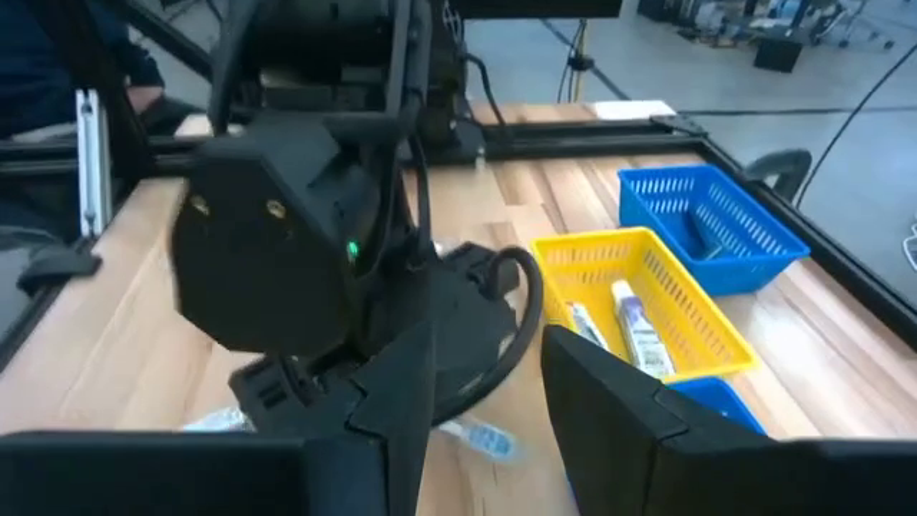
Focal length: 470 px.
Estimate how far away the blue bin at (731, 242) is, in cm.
44.3
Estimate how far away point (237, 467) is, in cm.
3.3
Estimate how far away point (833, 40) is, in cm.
384.5
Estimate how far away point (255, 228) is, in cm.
14.1
